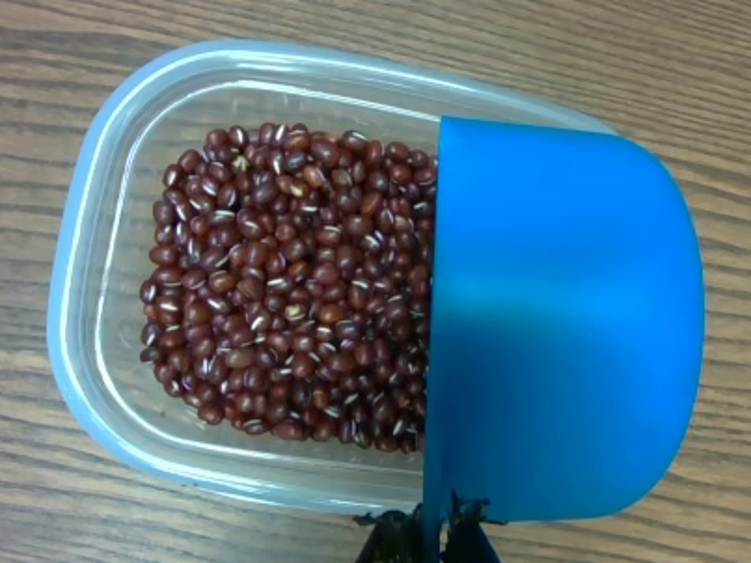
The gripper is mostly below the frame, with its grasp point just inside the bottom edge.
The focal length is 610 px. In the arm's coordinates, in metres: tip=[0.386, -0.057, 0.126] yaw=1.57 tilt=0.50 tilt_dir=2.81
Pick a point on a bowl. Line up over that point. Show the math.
Bowl: pixel (215, 84)
Where the gripper would land: (395, 456)
Error right in the image: about -0.049 m
Error up in the image: about 0.099 m
Image right, in the arm's axes = (cos(yaw), sin(yaw)) = (cos(1.57), sin(1.57)) = (0.001, 1.000)
Image up, in the arm's axes = (-sin(yaw), cos(yaw)) = (-1.000, 0.001)
Move = error right * image right + error up * image up = -0.049 * (0.001, 1.000) + 0.099 * (-1.000, 0.001) = (-0.099, -0.049) m
Goal = tip + move = (0.386, -0.057) + (-0.099, -0.049) = (0.287, -0.106) m
Distance to move = sqrt((-0.099)^2 + (-0.049)^2) = 0.110 m
Lined up before moving (within 0.02 m)? 0.110 >= 0.02, so no
